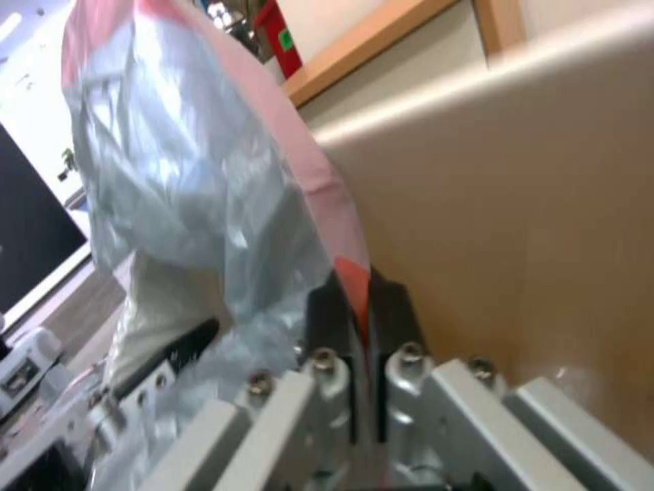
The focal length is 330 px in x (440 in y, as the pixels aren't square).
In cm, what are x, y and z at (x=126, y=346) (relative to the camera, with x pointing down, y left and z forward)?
(3.7, 9.9, 16.2)

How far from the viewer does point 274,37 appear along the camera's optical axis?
918mm

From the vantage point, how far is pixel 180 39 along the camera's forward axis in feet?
0.41

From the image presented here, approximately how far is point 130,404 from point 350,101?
12.36 inches

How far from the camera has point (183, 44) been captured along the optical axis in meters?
0.12

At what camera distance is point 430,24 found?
30.7 centimetres

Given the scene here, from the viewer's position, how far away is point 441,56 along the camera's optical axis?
1.053 ft

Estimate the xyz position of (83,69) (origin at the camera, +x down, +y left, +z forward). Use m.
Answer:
(-0.056, 0.102, 0.137)

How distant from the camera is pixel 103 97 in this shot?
0.436ft

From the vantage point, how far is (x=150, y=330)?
17.0 cm

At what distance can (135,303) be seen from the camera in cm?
16.7

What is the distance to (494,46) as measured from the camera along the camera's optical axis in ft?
0.99

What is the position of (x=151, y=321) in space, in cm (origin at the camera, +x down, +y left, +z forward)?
(2.9, 9.1, 17.0)
